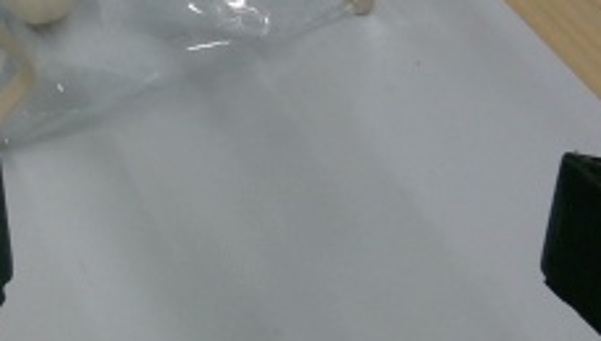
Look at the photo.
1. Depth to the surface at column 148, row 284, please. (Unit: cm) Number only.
24.9
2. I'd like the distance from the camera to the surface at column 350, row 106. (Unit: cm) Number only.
31.3
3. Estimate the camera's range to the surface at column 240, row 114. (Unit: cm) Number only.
29.7
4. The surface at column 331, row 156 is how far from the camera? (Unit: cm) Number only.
29.8
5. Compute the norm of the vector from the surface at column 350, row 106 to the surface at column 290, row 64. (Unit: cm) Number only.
4.1
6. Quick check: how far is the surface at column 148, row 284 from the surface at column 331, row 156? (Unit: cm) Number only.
11.2
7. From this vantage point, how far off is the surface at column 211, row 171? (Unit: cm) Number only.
27.9
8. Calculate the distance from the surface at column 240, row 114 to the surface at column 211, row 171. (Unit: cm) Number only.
3.7
